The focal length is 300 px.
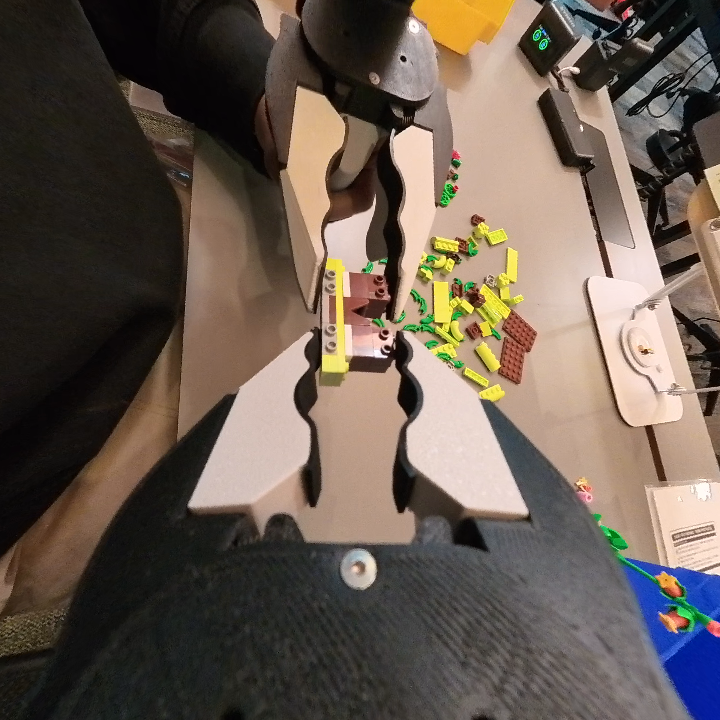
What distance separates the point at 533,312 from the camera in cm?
39.3

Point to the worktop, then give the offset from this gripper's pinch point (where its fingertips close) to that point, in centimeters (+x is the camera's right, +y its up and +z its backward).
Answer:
(241,249), offset (-10.2, 8.1, -10.8)

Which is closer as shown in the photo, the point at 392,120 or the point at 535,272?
the point at 392,120

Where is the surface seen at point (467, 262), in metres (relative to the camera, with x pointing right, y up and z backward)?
(0.130, 0.118, -0.366)

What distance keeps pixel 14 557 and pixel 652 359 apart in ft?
2.38

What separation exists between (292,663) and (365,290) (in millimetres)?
133

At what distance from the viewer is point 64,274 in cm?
15.3

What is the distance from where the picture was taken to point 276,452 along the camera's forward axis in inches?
2.93

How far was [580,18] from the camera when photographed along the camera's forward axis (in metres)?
2.14

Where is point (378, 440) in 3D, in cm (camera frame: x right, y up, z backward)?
(1.6, -7.2, -27.1)

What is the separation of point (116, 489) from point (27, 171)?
0.658 feet

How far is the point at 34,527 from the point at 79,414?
0.11m

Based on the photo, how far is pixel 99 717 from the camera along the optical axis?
0.04 metres

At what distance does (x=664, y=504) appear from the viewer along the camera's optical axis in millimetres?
405

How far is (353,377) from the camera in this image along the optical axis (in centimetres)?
27.5

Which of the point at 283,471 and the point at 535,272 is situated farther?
the point at 535,272

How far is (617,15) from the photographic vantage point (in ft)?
7.17

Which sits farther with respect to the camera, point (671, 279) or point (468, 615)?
point (671, 279)
